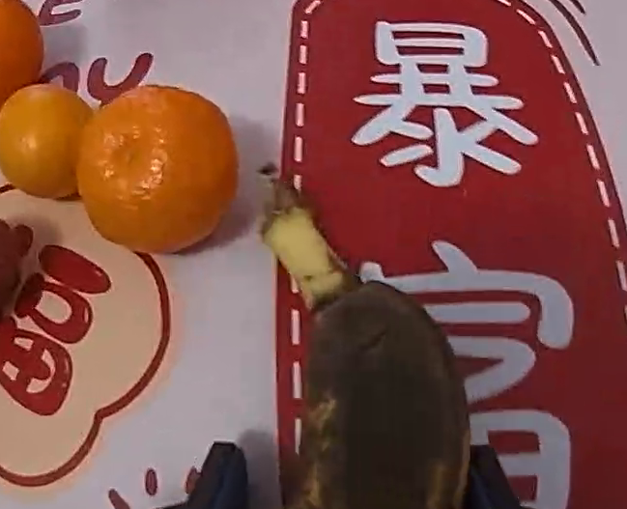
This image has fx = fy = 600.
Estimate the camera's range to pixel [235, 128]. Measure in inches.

6.7

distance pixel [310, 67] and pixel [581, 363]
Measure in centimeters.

12.0

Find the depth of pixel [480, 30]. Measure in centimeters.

19.0

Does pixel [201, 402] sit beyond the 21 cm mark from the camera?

no

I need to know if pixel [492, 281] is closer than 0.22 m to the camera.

yes

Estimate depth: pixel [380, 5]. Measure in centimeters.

19.7

